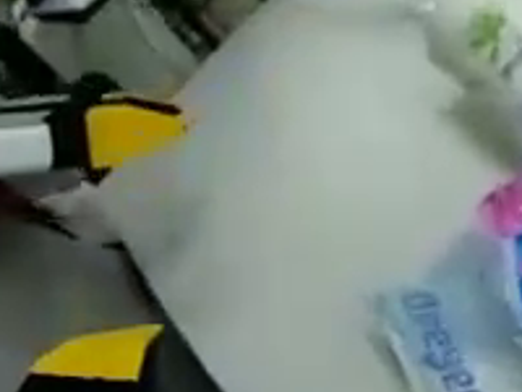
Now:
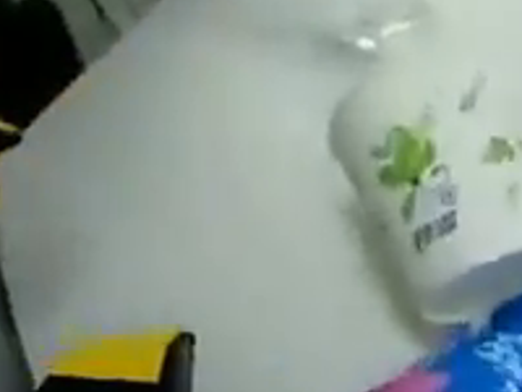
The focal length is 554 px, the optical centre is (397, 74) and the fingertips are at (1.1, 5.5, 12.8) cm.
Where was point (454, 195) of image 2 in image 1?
out of view
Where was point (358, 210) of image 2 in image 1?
[456, 97]
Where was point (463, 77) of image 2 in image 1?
out of view
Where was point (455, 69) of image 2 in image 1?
out of view
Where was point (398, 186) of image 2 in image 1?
[484, 45]
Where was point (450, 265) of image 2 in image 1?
out of view
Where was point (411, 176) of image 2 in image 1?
[492, 35]
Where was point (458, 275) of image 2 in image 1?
out of view
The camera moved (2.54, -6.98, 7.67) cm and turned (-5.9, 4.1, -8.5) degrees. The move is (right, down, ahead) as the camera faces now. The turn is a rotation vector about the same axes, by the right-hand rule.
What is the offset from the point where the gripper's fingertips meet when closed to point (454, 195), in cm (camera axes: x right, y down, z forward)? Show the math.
Same point in image 1: out of view, so can't triangulate
Estimated depth ≈ 16.3 cm
Right of the camera = (x − centre x) × depth ÷ focal length = (454 − 397) × 16.3 ÷ 554 = 1.7 cm
Down from the camera = (y − centre y) × depth ÷ focal length = (195 − 74) × 16.3 ÷ 554 = 3.6 cm
From the fingertips = (right, down, depth) − fingertips = (1.7, 3.6, 16.3) − (1.1, 5.5, 12.8) = (0.6, -1.9, 3.5) cm
Between the fingers? no
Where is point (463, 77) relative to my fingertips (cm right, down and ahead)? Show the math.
Same point in image 1: out of view, so can't triangulate
Estimated depth ≈ 18.6 cm
Right of the camera = (x − centre x) × depth ÷ focal length = (463 − 397) × 18.6 ÷ 554 = 2.2 cm
Down from the camera = (y − centre y) × depth ÷ focal length = (77 − 74) × 18.6 ÷ 554 = 0.1 cm
From the fingertips = (right, down, depth) − fingertips = (2.2, 0.1, 18.6) − (1.1, 5.5, 12.8) = (1.1, -5.4, 5.8) cm
Between the fingers? no
